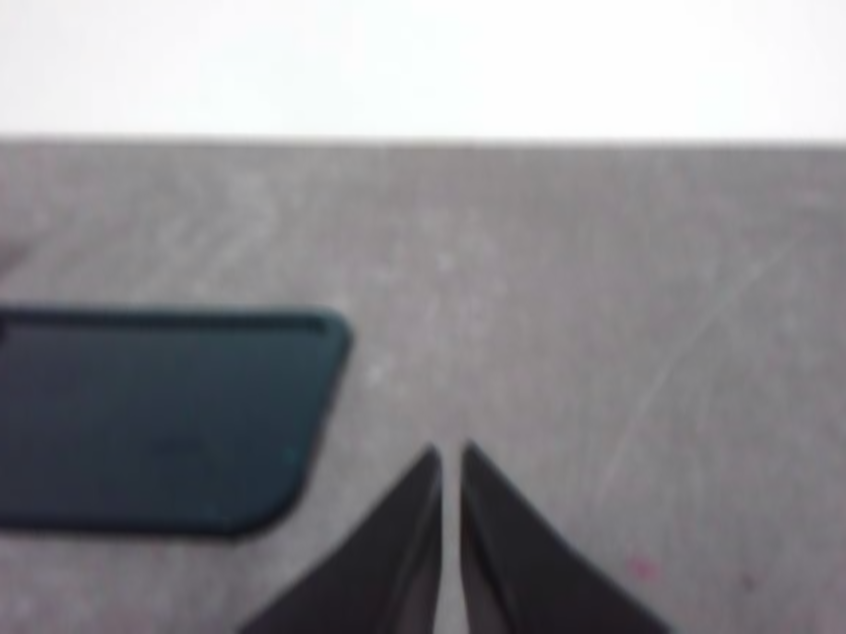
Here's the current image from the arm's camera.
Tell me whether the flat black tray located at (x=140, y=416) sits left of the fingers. yes
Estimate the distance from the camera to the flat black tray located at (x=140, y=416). 0.326 metres
